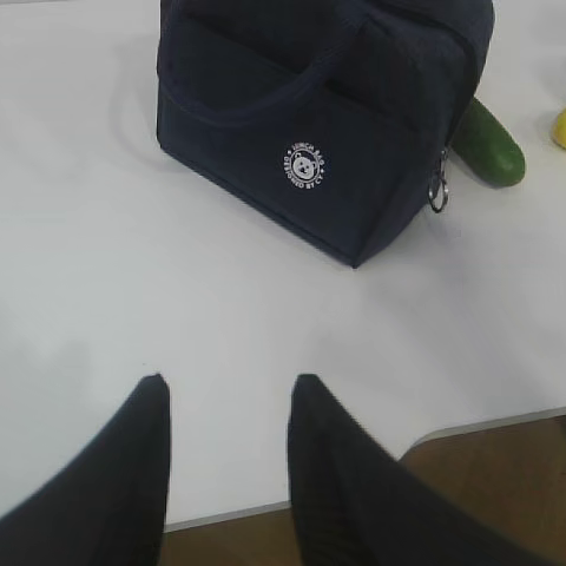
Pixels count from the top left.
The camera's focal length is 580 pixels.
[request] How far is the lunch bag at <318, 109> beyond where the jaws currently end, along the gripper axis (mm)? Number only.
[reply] 285
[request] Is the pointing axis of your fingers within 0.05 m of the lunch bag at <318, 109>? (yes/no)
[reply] no
